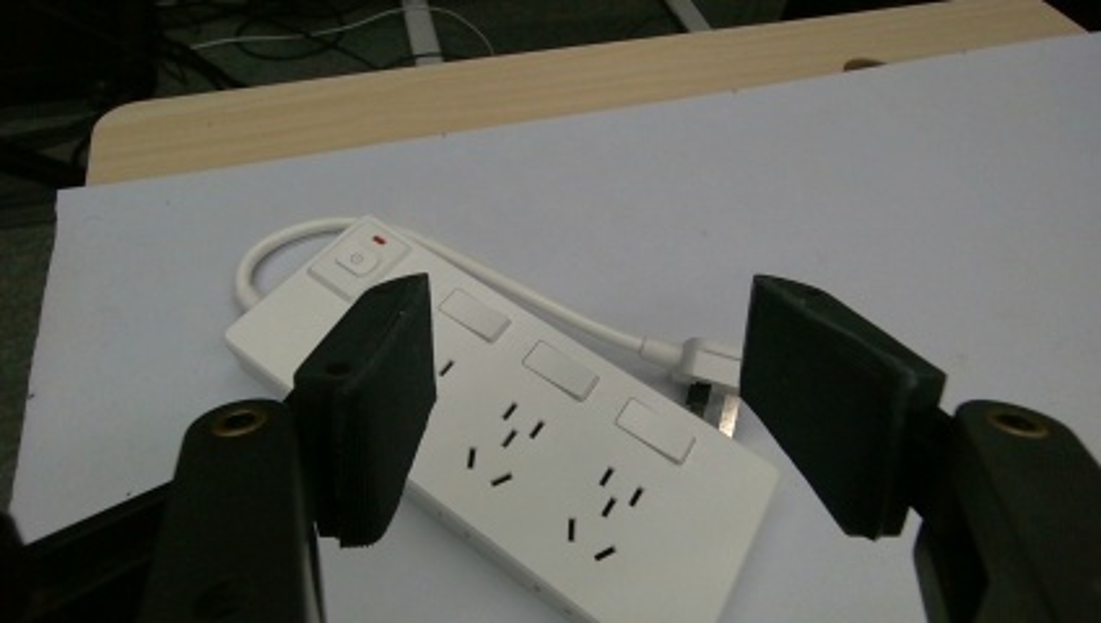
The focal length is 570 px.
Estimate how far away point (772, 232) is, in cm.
31.2
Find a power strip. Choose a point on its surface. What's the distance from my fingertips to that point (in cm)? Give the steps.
Where the fingertips would meet: pixel (600, 321), depth ≈ 11.2 cm
Power strip: pixel (546, 439), depth ≈ 21.3 cm
Ahead = object depth − fingertip depth = 21.3 − 11.2 = 10.1 cm
Right of the fingertips ≈ -1.1 cm
Down from the fingertips ≈ 4.7 cm
Distance = √(ahead² + right² + down²) = √(10.1² + (-1.1)² + 4.7²) = 11.2 cm
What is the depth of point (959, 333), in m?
0.28
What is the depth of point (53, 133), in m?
1.21
